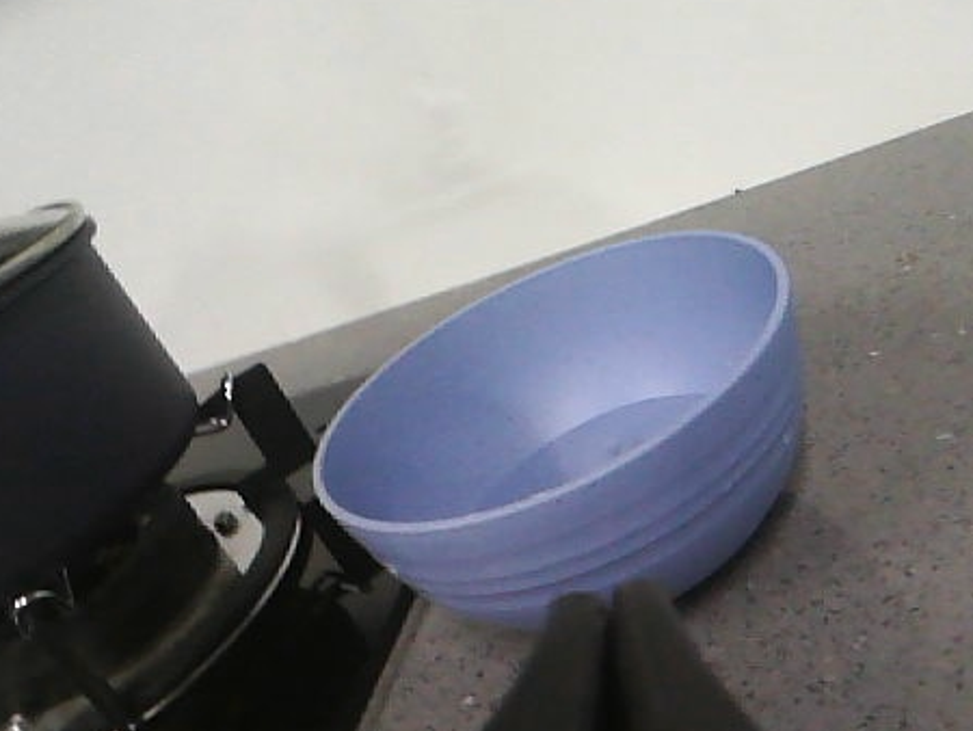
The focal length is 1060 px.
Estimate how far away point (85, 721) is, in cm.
35.4
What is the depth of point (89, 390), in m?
0.353
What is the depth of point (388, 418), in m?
0.349
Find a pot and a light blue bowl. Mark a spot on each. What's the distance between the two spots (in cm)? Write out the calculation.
Pot: pixel (57, 409), depth ≈ 34.1 cm
Light blue bowl: pixel (587, 427), depth ≈ 38.3 cm
Offset in the image plane ≈ 16.8 cm
Depth offset = 38.3 - 34.1 = 4.2 cm
Total distance = √(offset in the image plane² + depth offset²) = √(16.8² + 4.2²) = 17.3 cm
